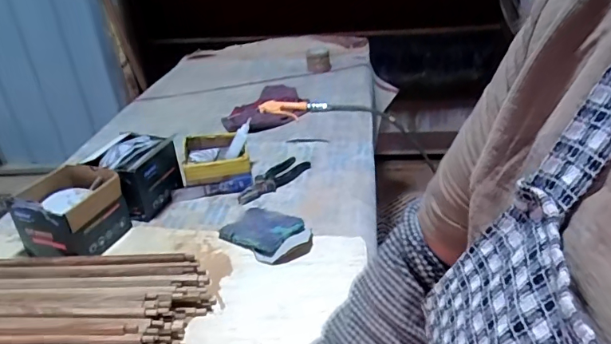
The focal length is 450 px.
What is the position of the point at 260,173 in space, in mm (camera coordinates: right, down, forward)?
(-95, 3, 954)

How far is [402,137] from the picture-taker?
2.178 m

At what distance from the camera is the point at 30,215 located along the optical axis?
2.338ft

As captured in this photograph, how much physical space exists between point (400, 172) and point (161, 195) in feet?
4.745

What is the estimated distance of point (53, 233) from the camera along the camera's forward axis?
2.351 feet

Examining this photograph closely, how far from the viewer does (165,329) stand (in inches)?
23.03

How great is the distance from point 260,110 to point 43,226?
608 millimetres

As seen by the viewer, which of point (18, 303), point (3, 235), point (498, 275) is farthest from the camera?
point (3, 235)

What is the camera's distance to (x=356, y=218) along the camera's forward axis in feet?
2.628

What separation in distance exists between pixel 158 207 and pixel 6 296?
0.954 ft

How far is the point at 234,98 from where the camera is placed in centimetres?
141.9

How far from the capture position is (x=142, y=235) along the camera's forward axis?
79.9 cm

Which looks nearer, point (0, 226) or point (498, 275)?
point (498, 275)

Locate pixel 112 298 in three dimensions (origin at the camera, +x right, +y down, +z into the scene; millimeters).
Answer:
(-261, 171, 610)

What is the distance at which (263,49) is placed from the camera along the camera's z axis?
1.600 meters

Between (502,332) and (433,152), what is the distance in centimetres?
204.3

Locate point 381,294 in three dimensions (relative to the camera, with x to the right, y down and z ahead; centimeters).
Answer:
(5.9, 9.5, 35.2)

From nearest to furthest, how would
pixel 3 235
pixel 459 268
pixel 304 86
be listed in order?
pixel 459 268
pixel 3 235
pixel 304 86

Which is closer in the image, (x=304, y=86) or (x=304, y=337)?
(x=304, y=337)

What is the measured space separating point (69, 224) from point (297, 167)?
44.8 centimetres

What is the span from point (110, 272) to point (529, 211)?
62.8 centimetres

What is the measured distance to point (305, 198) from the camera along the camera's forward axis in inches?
34.83

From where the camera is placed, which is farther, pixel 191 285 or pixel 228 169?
pixel 228 169
